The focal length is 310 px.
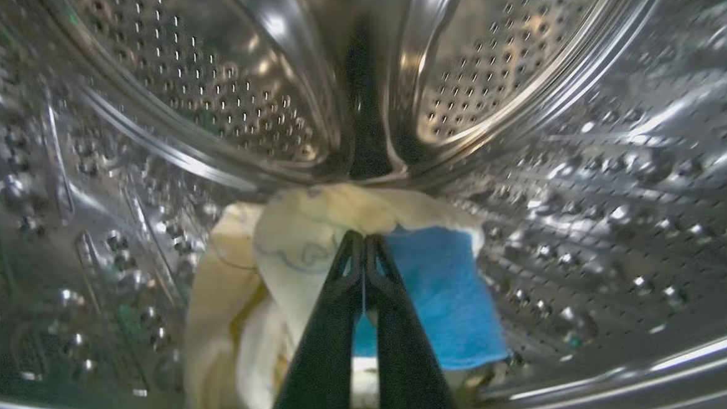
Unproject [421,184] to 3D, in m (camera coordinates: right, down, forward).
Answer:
(0.057, -0.019, 0.299)

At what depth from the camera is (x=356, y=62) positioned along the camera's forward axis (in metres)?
0.254

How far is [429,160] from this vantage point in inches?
11.78

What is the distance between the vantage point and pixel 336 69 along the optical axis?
0.846 feet

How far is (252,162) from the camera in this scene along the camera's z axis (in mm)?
288

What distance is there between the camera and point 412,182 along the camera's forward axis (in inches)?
11.91

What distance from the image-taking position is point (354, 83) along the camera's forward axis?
0.265 m

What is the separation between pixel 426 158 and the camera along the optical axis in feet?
0.982

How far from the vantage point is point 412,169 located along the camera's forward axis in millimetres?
304

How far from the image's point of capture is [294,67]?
0.255m
